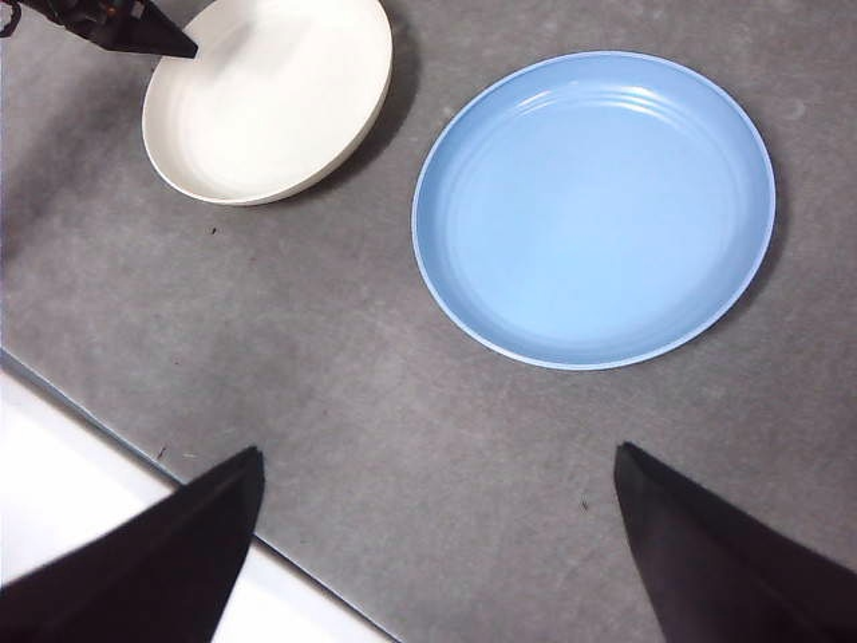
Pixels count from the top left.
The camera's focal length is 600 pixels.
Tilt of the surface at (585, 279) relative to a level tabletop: 1 deg
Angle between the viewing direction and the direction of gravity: 25 deg
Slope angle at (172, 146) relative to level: 37 deg
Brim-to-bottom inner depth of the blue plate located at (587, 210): 0.02 m
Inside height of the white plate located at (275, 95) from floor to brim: 0.02 m
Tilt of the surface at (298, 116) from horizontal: 1 deg
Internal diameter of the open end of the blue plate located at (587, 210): 0.18 m
